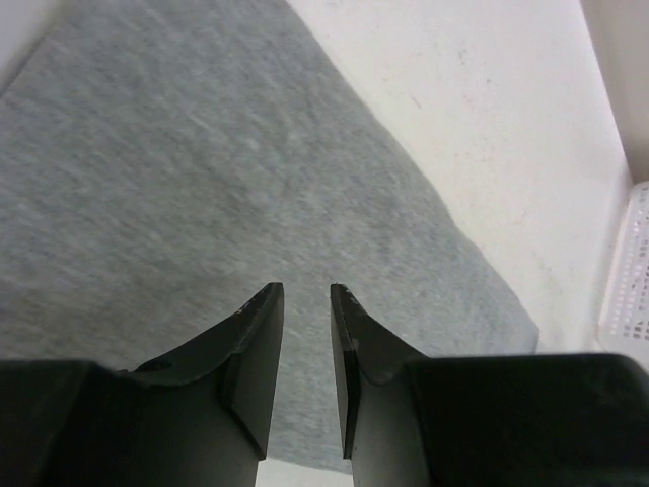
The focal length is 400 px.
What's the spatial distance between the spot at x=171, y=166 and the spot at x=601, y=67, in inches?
22.3

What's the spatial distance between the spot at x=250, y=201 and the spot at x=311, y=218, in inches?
1.4

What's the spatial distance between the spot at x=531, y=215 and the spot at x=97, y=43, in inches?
15.1

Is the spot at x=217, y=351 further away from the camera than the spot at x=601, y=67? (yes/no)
No.

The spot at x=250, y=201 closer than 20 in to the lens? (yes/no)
Yes.

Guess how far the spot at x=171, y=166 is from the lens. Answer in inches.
6.0

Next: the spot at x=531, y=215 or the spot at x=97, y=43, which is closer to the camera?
spot at x=97, y=43

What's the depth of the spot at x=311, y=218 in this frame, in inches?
8.0

